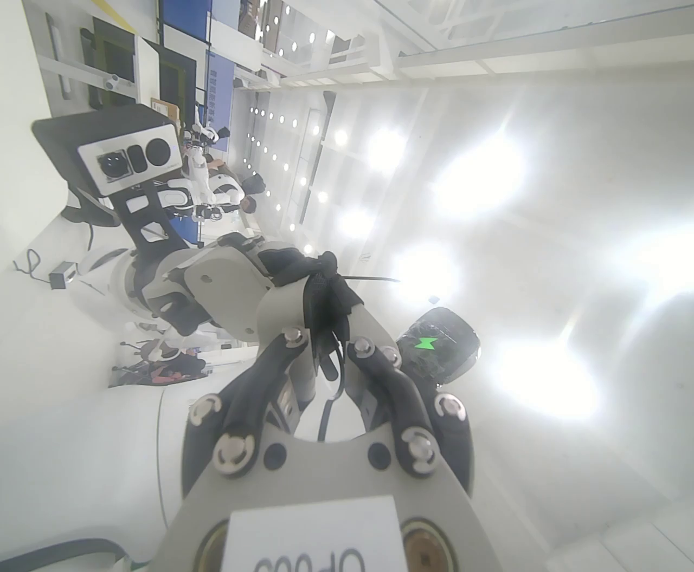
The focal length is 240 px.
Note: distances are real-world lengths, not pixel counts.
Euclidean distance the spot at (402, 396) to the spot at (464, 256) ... 445 cm.
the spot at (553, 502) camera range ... 306 cm.
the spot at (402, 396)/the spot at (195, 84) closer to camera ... The spot at (402, 396).
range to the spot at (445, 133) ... 422 cm.
